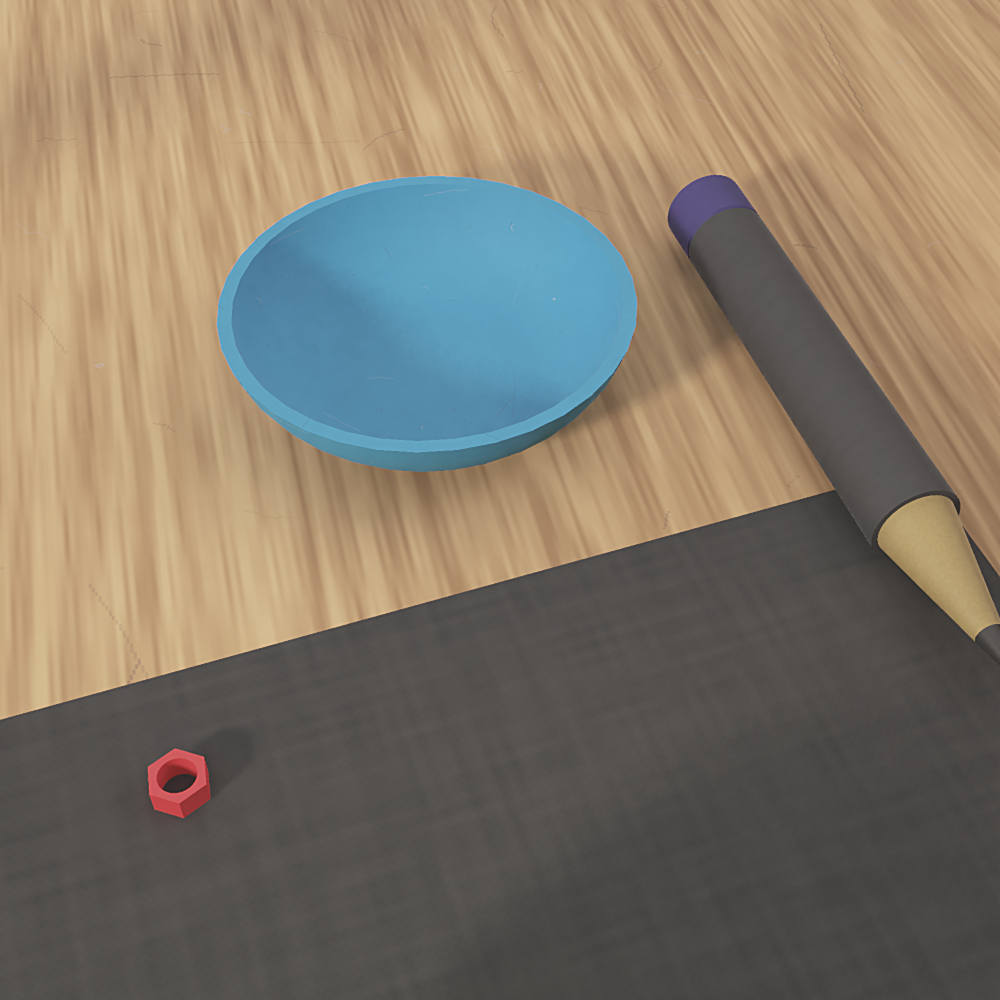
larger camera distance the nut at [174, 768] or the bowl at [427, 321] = The bowl
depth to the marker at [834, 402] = 0.30 metres
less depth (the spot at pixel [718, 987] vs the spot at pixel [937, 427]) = The spot at pixel [718, 987]
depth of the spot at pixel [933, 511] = 0.28 metres
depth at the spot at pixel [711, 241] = 0.34 metres
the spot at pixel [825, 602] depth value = 0.29 metres
